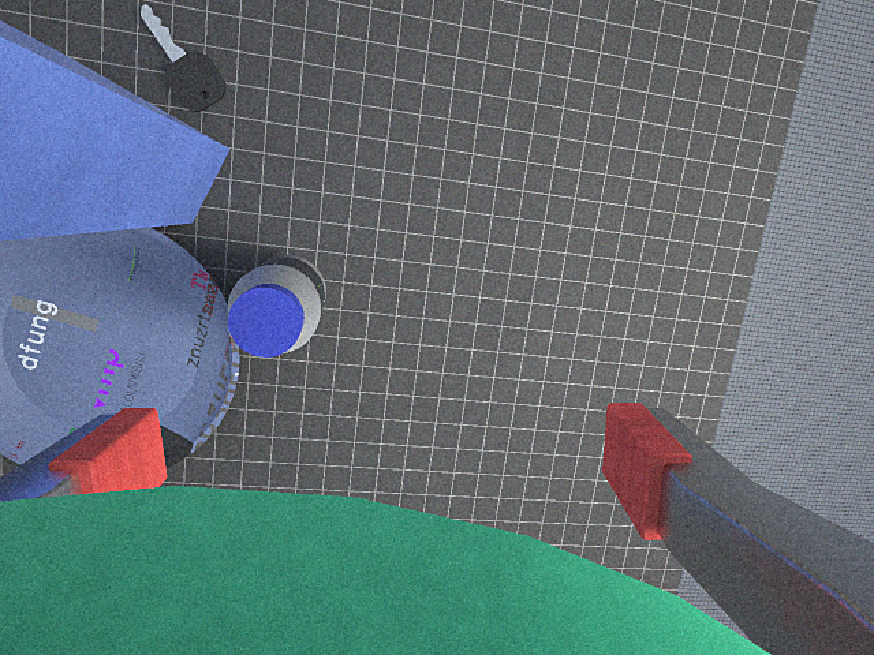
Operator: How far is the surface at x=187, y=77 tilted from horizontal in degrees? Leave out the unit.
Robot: 0
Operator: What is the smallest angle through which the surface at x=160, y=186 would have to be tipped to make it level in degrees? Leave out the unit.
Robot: 90
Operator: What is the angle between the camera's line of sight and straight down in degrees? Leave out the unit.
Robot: 15
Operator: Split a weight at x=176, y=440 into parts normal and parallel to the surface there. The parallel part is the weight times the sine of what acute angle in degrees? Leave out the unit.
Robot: 33
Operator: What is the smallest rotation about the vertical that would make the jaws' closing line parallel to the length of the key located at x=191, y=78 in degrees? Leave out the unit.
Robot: 59
